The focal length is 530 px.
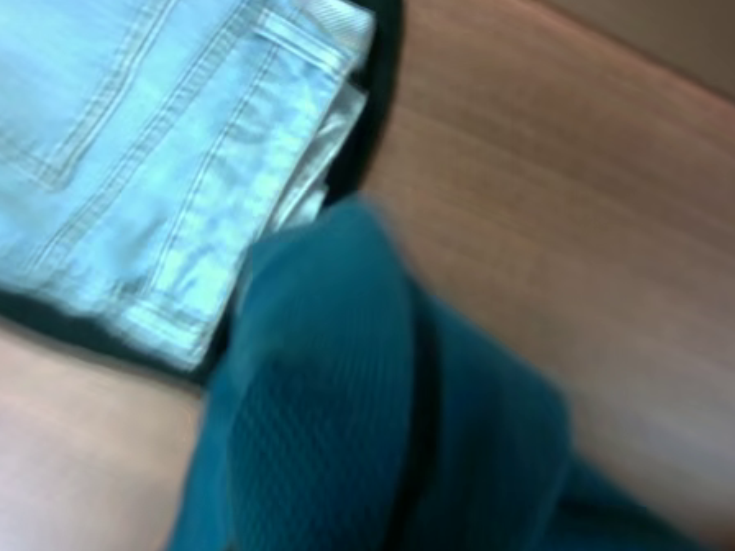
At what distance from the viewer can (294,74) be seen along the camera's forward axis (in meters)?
0.262

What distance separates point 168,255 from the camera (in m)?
0.246

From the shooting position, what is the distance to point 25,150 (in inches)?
9.56

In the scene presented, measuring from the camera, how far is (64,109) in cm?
25.0

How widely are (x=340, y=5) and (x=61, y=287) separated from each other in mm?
206

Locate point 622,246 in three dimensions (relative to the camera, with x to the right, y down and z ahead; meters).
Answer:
(0.166, -0.019, 0.359)

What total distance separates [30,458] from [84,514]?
0.152 feet

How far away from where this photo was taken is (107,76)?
25.4cm

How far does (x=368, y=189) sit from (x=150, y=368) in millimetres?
174

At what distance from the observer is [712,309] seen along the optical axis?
14.40 inches

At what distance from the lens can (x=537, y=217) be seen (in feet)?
1.157

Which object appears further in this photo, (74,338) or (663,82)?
(663,82)

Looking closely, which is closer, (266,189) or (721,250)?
(266,189)

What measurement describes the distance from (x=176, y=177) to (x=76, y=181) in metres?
0.048

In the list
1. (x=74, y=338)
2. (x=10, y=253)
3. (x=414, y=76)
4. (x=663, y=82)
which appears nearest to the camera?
(x=10, y=253)

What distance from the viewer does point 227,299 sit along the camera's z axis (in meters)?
0.249

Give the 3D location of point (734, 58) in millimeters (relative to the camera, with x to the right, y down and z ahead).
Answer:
(243, -145, 368)

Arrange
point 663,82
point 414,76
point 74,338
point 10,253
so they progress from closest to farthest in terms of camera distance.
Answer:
point 10,253, point 74,338, point 414,76, point 663,82

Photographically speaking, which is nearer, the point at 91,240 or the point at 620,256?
the point at 91,240

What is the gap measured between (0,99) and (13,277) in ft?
0.287

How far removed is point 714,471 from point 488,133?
0.266m

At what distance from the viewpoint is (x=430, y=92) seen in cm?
34.7

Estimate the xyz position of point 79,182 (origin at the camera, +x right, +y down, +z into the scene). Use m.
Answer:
(-0.137, -0.044, 0.244)
